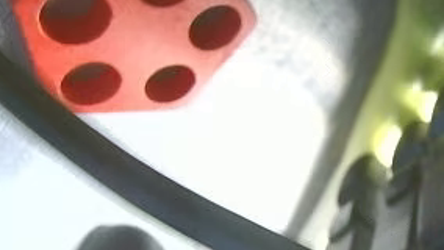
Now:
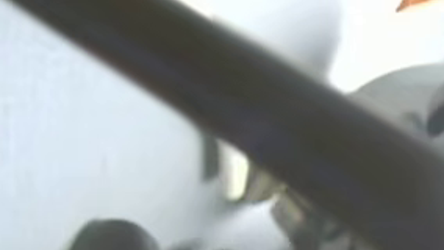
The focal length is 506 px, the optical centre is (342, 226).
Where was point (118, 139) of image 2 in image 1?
out of view
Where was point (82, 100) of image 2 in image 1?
out of view
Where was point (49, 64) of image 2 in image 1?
out of view
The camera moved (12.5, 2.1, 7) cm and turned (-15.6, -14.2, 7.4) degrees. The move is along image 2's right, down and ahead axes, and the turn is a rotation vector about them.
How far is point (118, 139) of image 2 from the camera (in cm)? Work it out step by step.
In image 1: out of view, so can't triangulate
Estimated depth: about 28.8 cm
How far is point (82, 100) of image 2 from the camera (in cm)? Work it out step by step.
In image 1: out of view, so can't triangulate
Estimated depth: about 24.3 cm
